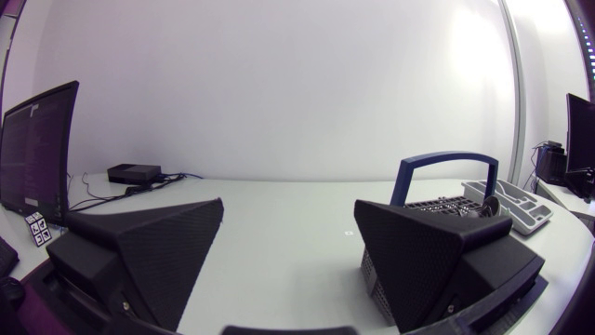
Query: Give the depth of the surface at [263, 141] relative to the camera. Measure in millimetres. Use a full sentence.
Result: Relative to the camera, the surface at [263, 141] sits at a depth of 790 mm.
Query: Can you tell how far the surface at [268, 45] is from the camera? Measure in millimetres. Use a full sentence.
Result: Measured from the camera, the surface at [268, 45] is 721 mm away.
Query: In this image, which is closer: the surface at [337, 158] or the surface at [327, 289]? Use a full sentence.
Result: Of the surface at [337, 158] and the surface at [327, 289], nearest the camera position is the surface at [327, 289].
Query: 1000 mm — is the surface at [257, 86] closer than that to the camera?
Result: yes
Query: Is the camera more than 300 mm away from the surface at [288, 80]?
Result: yes
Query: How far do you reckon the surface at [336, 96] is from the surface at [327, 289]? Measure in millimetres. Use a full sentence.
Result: From the surface at [336, 96] to the surface at [327, 289] it is 655 mm.
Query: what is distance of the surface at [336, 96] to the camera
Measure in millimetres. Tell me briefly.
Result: The depth of the surface at [336, 96] is 759 mm.
